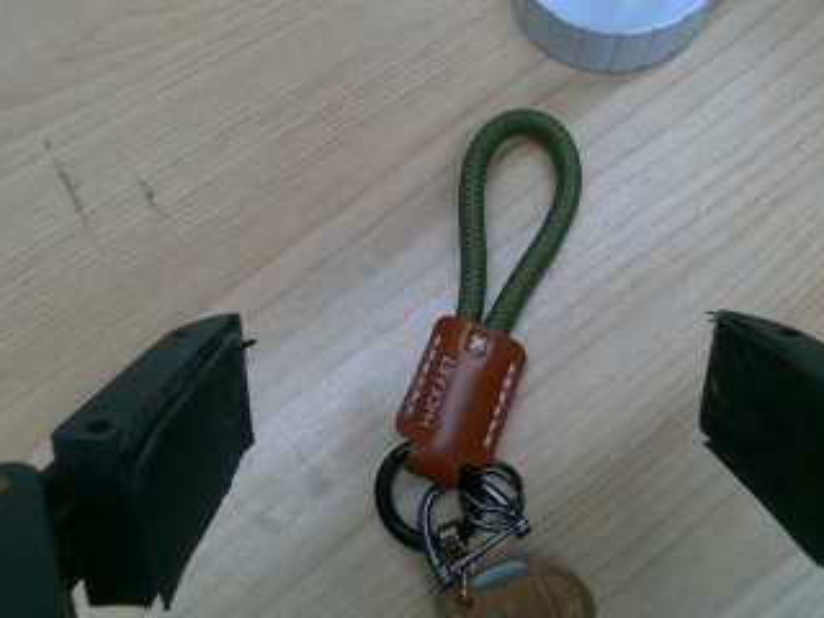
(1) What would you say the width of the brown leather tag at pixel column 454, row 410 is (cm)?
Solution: Approx. 2.3 cm.
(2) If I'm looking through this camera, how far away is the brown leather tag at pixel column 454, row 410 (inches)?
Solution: Approx. 5.4 in.
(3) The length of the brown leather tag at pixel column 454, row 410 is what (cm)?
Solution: Approx. 3.9 cm.
